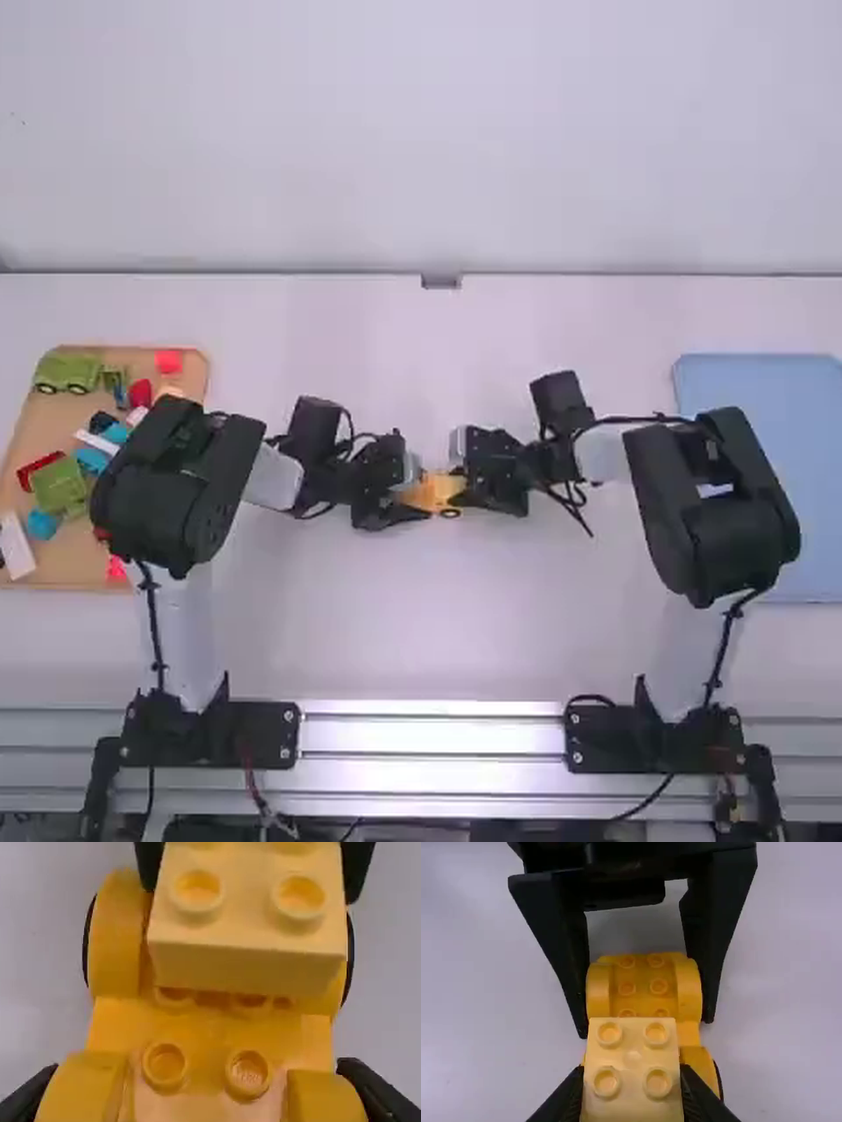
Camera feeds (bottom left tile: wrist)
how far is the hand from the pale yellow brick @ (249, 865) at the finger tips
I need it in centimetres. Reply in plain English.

The gap from the gripper tips to the pale yellow brick @ (249, 865) is around 5.0 centimetres.

